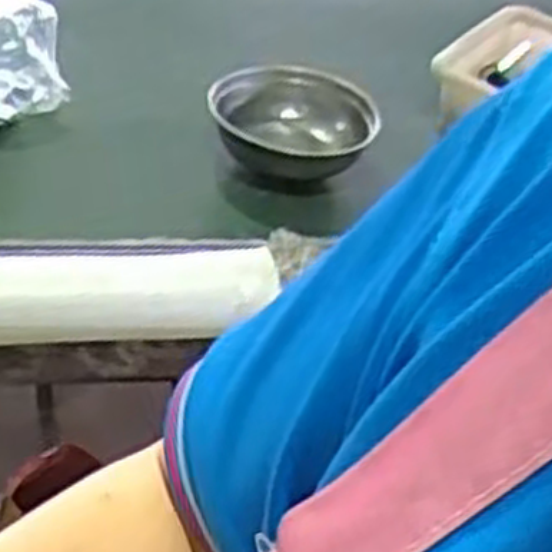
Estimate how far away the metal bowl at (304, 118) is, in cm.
102.6
